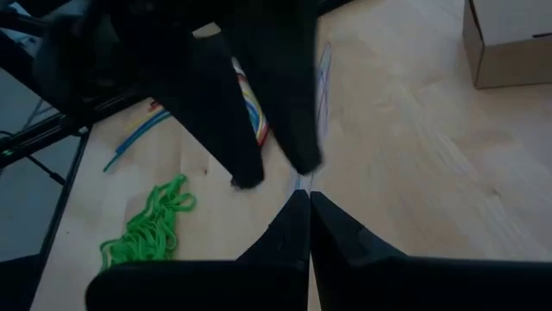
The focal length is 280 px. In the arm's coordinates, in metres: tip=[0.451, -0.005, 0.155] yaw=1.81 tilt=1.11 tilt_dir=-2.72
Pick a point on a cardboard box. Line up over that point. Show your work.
Cardboard box: at (509, 50)
Going straight down, the gripper lands at: (359, 301)
Error right in the picture ≈ 0.176 m
Error up in the picture ≈ 0.180 m
Picture right, in the arm's axes = (cos(yaw), sin(yaw)) = (cos(1.81), sin(1.81)) = (-0.237, 0.972)
Picture up, in the arm's axes = (-sin(yaw), cos(yaw)) = (-0.972, -0.237)
Move = error right × picture right + error up × picture up = 0.176 × (-0.237, 0.972) + 0.180 × (-0.972, -0.237) = (-0.217, 0.128) m
Goal = tip + move = (0.451, -0.005) + (-0.217, 0.128) = (0.234, 0.123) m
Length of the move = √((-0.217)² + 0.128²) = 0.252 m
Lined up to begin with (within 0.02 m)? 0.252 ≥ 0.02, so no
